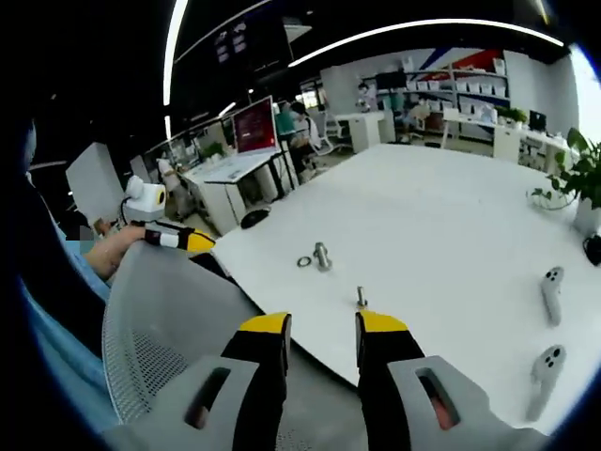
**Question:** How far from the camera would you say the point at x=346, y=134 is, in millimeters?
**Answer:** 3672 millimeters, roughly.

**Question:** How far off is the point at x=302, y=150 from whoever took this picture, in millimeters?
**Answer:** Close to 2833 millimeters.

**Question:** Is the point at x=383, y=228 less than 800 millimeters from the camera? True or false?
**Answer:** true

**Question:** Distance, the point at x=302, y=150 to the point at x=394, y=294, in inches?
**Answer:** Roughly 110.9 inches.

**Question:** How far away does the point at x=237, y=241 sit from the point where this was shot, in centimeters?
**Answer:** Roughly 62.2 centimeters from the viewpoint.

